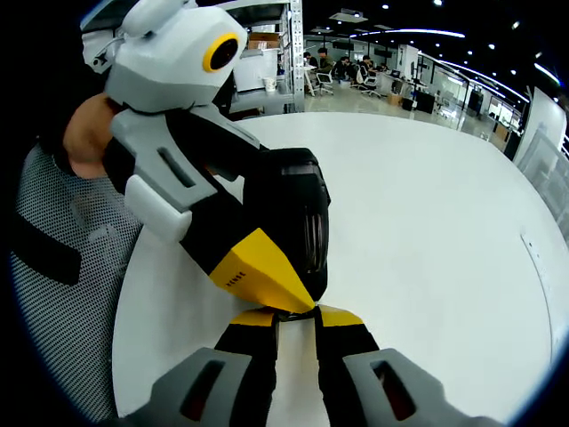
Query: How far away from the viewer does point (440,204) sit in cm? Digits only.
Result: 18.8
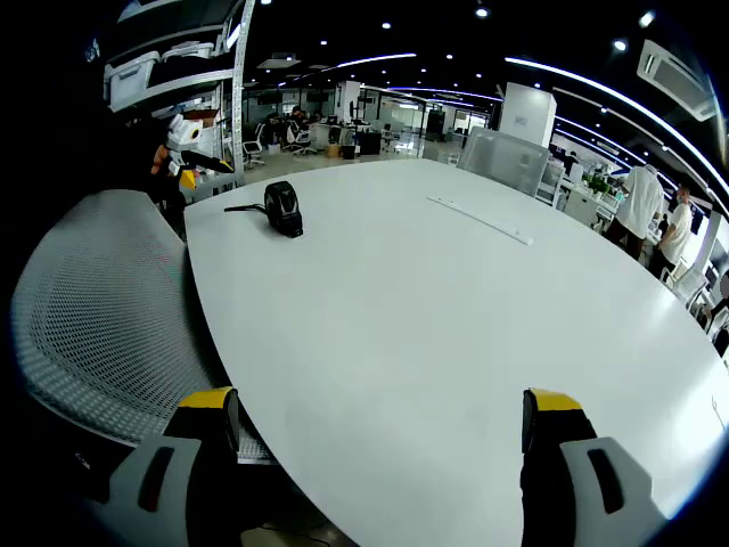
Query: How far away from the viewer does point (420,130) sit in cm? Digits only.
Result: 536.0
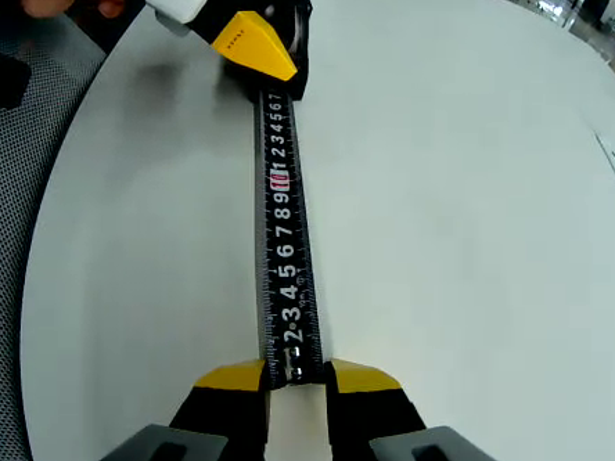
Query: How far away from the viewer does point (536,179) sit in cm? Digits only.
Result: 18.1
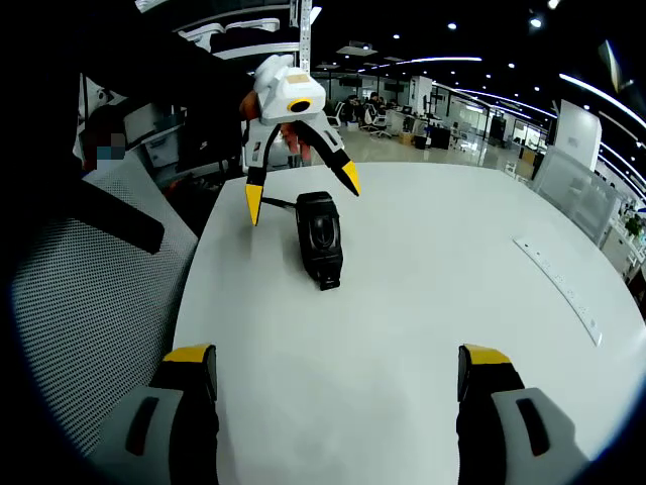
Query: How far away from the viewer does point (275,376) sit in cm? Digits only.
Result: 16.4
